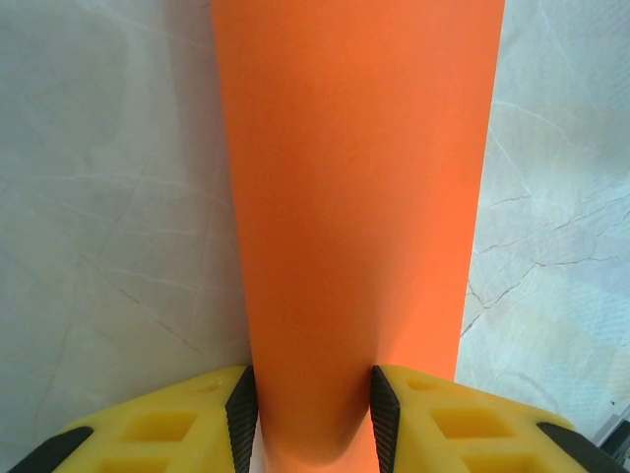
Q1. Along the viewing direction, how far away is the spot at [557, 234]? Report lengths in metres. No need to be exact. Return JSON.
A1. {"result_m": 0.17}

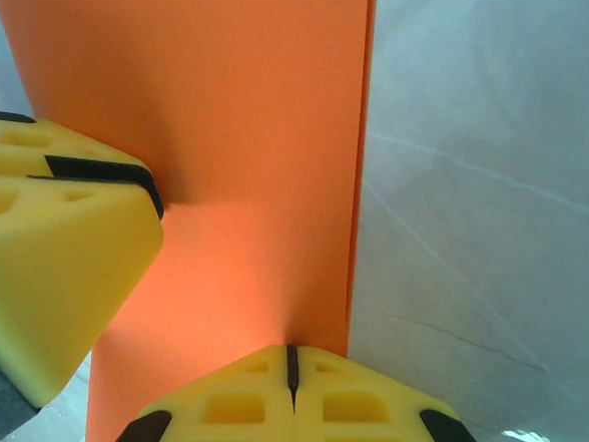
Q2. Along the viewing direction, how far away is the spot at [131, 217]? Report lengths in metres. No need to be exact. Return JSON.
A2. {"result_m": 0.08}

